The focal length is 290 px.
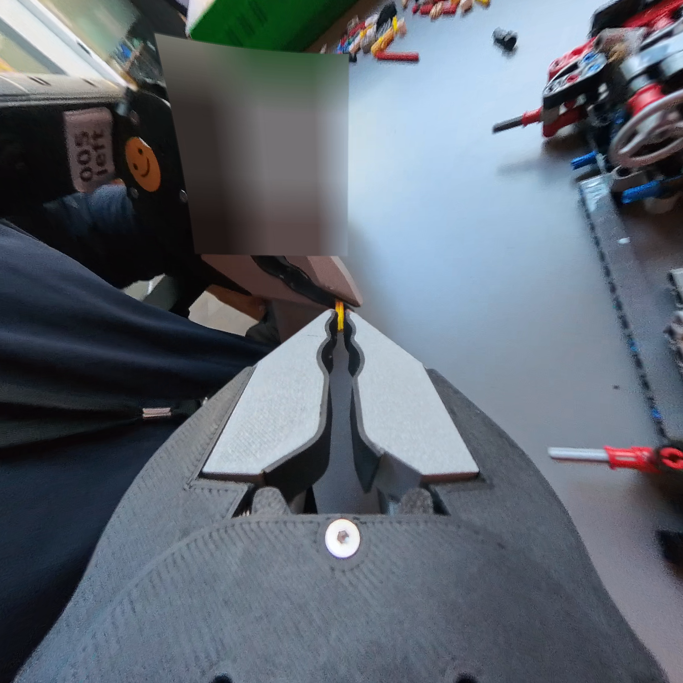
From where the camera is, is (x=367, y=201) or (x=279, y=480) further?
(x=367, y=201)

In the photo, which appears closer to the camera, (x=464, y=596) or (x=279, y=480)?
(x=464, y=596)

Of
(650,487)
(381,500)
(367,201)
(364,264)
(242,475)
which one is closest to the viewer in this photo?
(242,475)

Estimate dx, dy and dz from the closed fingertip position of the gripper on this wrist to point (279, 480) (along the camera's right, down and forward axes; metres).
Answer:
(-0.014, 0.046, -0.087)

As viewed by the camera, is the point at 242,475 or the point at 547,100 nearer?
the point at 242,475

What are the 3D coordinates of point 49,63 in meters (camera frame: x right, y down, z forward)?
(-3.081, -2.938, 3.029)

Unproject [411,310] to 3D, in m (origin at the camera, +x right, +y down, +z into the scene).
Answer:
(0.042, -0.019, 0.171)

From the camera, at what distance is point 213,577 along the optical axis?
0.045 metres

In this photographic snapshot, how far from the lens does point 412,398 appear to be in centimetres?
8.4

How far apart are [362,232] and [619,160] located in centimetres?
14.4

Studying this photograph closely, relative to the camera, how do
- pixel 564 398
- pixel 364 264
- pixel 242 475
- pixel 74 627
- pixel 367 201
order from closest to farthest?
pixel 74 627, pixel 242 475, pixel 564 398, pixel 364 264, pixel 367 201

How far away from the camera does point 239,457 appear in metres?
0.067

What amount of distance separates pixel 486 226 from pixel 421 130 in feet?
0.376

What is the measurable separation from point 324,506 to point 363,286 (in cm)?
13.7

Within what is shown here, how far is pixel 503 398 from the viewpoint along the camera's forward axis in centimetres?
12.9

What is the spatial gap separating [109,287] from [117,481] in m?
0.161

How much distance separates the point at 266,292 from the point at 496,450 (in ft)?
0.462

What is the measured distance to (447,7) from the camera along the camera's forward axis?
0.251m

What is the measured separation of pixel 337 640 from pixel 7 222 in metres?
0.371

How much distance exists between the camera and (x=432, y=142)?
210 millimetres

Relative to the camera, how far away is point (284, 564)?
0.152 ft

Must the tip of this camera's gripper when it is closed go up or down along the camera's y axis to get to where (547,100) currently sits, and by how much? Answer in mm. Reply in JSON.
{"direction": "up", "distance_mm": 105}

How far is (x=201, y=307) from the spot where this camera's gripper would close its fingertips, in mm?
1834

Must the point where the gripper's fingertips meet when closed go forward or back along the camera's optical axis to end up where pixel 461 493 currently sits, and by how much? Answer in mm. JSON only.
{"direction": "back", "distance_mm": 92}

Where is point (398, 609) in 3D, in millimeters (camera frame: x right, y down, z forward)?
(8, 39, 42)

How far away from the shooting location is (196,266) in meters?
0.184

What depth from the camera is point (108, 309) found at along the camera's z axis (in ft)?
0.767
